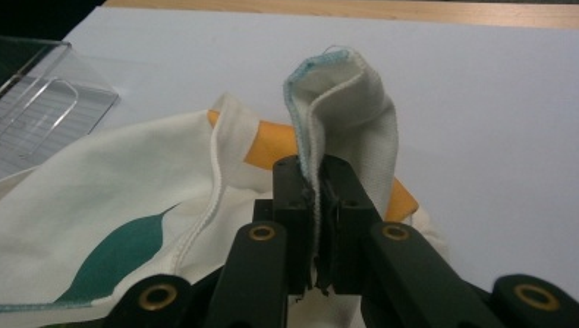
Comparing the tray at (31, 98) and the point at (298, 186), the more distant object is the tray at (31, 98).
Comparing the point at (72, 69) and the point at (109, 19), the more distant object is the point at (109, 19).
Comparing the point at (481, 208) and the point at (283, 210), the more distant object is the point at (481, 208).
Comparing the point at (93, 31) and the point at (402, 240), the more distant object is the point at (93, 31).
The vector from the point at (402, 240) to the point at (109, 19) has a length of 0.570m.
